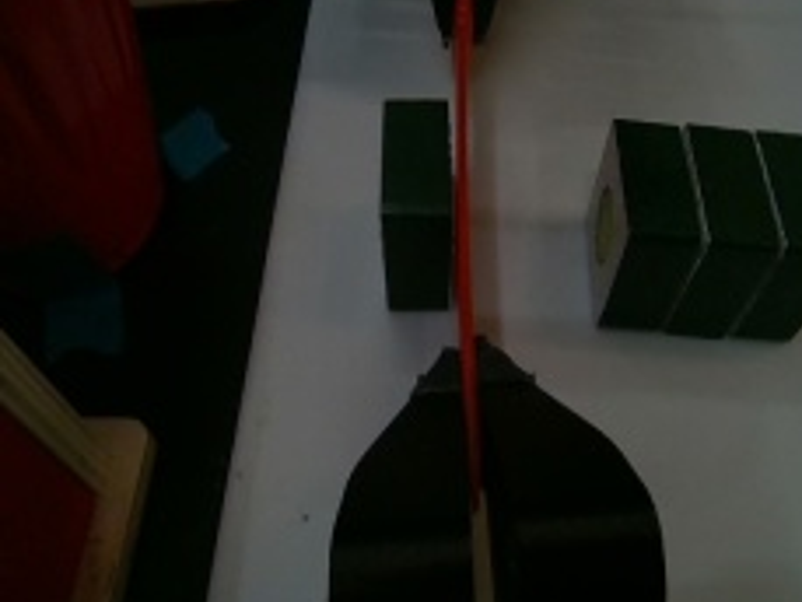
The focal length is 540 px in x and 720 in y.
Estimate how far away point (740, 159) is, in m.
0.165
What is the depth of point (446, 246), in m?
0.162
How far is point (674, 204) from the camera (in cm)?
15.7
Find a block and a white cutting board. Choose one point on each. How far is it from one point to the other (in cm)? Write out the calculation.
Block: at (415, 176), depth ≈ 15.7 cm
White cutting board: at (772, 470), depth ≈ 16.7 cm
Gap in the image plane ≈ 12.9 cm
Depth gap = 16.7 − 15.7 = 1.0 cm
Total distance = √(gap in the image plane² + depth gap²) = √(12.9² + 1.0²) = 12.9 cm
